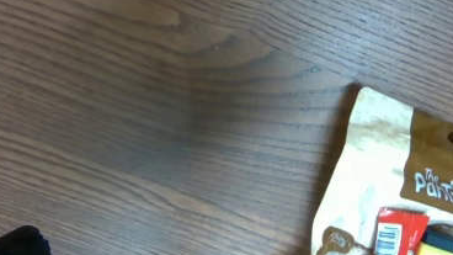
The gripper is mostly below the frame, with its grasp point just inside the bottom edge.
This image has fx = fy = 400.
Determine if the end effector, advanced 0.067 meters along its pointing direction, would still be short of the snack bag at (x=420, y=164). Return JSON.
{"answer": true}
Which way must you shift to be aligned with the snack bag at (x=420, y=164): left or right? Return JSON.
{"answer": "right"}
